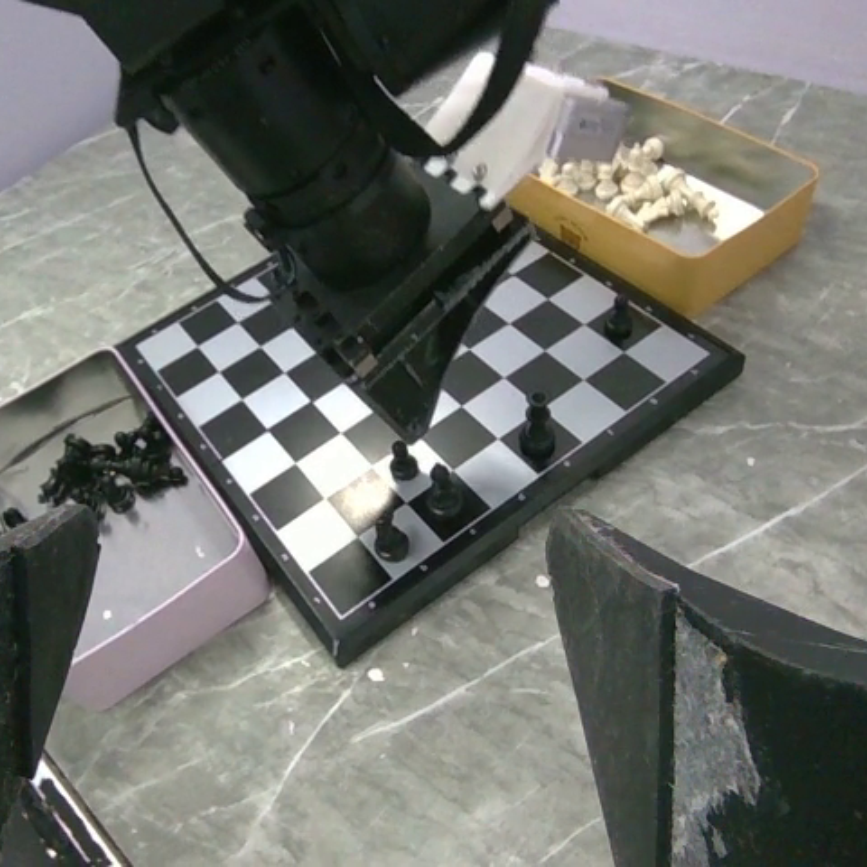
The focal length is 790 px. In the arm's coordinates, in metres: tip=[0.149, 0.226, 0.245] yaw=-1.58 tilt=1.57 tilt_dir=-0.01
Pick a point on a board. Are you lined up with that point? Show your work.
Board: pixel (289, 441)
Going straight down, the gripper lands at: (438, 831)
Offset right in the picture ≈ -0.070 m
Offset up in the picture ≈ 0.205 m
Picture right, in the arm's axes = (cos(yaw), sin(yaw)) = (cos(-1.58), sin(-1.58)) = (-0.009, -1.000)
Picture up, in the arm's axes = (-sin(yaw), cos(yaw)) = (1.000, -0.009)
Move = offset right · picture right + offset up · picture up = -0.070 · (-0.009, -1.000) + 0.205 · (1.000, -0.009) = (0.206, 0.068) m
Goal = tip + move = (0.149, 0.226) + (0.206, 0.068) = (0.355, 0.294) m
Length of the move = √(0.206² + 0.068²) = 0.217 m
Lined up (within 0.02 m)? 0.217 ≥ 0.02, so no
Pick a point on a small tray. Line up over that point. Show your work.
Small tray: pixel (174, 604)
Going straight down, the gripper lands at: (438, 831)
Offset right in the picture ≈ -0.114 m
Offset up in the picture ≈ 0.092 m
Picture right, in the arm's axes = (cos(yaw), sin(yaw)) = (cos(-1.58), sin(-1.58)) = (-0.009, -1.000)
Picture up, in the arm's axes = (-sin(yaw), cos(yaw)) = (1.000, -0.009)
Move = offset right · picture right + offset up · picture up = -0.114 · (-0.009, -1.000) + 0.092 · (1.000, -0.009) = (0.093, 0.113) m
Goal = tip + move = (0.149, 0.226) + (0.093, 0.113) = (0.242, 0.339) m
Length of the move = √(0.093² + 0.113²) = 0.146 m
Lined up already (within 0.02 m)? 0.146 ≥ 0.02, so no
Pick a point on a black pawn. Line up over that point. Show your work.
Black pawn: pixel (535, 441)
Going straight down, the gripper lands at: (438, 831)
Offset right in the picture ≈ 0.066 m
Offset up in the picture ≈ 0.181 m
Picture right, in the arm's axes = (cos(yaw), sin(yaw)) = (cos(-1.58), sin(-1.58)) = (-0.009, -1.000)
Picture up, in the arm's axes = (-sin(yaw), cos(yaw)) = (1.000, -0.009)
Move = offset right · picture right + offset up · picture up = 0.066 · (-0.009, -1.000) + 0.181 · (1.000, -0.009) = (0.180, -0.068) m
Goal = tip + move = (0.149, 0.226) + (0.180, -0.068) = (0.329, 0.158) m
Length of the move = √(0.180² + (-0.068)²) = 0.192 m
Lined up already (within 0.02 m)? 0.192 ≥ 0.02, so no
